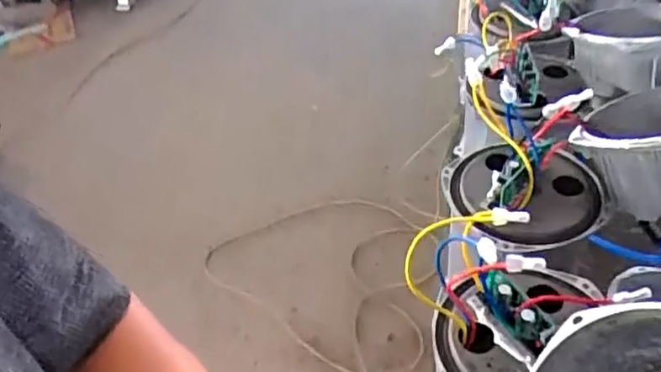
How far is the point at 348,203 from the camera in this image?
2187mm

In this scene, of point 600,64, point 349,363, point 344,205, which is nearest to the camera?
point 600,64

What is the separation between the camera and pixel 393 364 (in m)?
1.672

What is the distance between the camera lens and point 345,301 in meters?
1.841

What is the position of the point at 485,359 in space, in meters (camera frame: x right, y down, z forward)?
(0.109, 0.122, 0.439)

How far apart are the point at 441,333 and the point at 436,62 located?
2134 millimetres

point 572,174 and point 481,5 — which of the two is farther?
point 481,5

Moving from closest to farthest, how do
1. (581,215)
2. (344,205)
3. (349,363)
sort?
(581,215), (349,363), (344,205)

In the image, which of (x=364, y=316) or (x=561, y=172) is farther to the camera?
(x=364, y=316)

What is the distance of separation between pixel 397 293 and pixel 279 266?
0.404 m

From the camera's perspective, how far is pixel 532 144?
543 millimetres

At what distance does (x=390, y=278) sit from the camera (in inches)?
74.01

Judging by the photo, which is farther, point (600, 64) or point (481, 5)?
point (481, 5)

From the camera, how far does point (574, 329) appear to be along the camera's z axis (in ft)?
1.273

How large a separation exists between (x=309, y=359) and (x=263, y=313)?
282mm

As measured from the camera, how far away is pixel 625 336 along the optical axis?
1.259ft

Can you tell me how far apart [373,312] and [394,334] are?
0.094 m

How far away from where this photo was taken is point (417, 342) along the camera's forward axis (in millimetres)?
1655

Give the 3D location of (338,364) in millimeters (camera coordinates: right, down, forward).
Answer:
(21, 475, 1666)

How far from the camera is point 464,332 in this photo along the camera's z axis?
45.8 centimetres

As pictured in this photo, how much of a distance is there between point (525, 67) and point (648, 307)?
0.354 metres

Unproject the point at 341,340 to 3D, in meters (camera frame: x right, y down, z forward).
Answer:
(0.029, 0.432, 1.749)

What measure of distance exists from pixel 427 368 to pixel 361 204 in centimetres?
71.7
